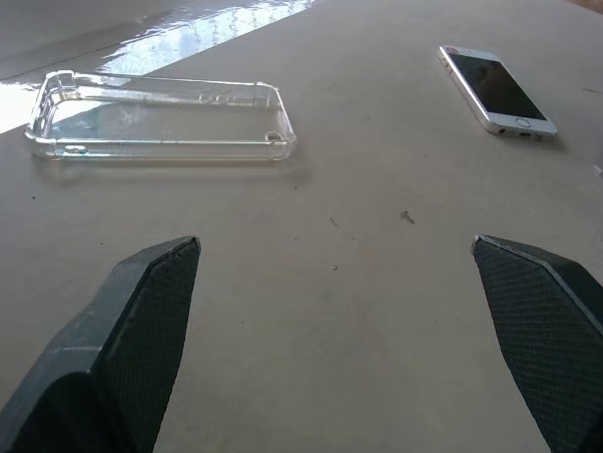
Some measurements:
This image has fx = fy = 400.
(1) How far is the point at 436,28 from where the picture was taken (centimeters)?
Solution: The z-distance from the camera to the point at 436,28 is 37.3 cm.
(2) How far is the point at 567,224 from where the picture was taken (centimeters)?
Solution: The z-distance from the camera to the point at 567,224 is 21.4 cm.
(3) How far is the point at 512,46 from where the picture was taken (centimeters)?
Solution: The z-distance from the camera to the point at 512,46 is 37.9 cm.
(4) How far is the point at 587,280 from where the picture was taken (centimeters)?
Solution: The z-distance from the camera to the point at 587,280 is 6.9 cm.
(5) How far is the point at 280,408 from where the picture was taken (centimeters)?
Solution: The z-distance from the camera to the point at 280,408 is 12.2 cm.
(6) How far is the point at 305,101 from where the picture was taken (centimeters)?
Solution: The z-distance from the camera to the point at 305,101 is 24.2 cm.
